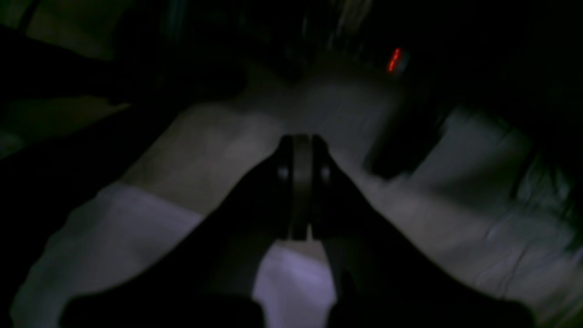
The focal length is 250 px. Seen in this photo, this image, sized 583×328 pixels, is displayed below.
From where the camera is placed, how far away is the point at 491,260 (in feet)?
1.360

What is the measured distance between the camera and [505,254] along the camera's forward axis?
16.10 inches

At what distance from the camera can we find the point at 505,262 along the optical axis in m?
0.413

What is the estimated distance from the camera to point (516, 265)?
1.354 ft

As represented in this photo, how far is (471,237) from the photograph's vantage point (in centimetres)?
40.6
